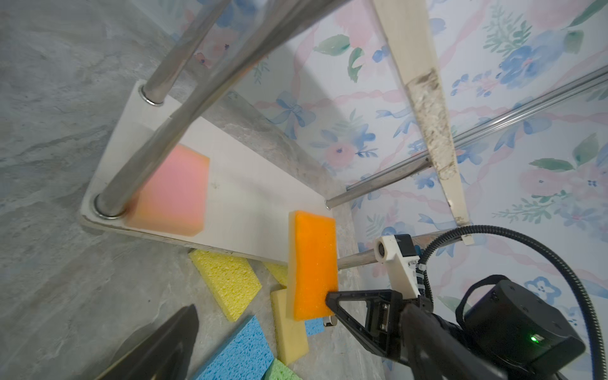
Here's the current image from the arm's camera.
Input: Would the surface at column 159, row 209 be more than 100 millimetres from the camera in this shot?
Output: yes
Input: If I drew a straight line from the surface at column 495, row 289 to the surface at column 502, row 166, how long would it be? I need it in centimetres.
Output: 67.6 centimetres
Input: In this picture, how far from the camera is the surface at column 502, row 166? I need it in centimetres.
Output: 69.7 centimetres
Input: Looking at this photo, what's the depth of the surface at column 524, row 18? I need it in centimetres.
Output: 50.2 centimetres
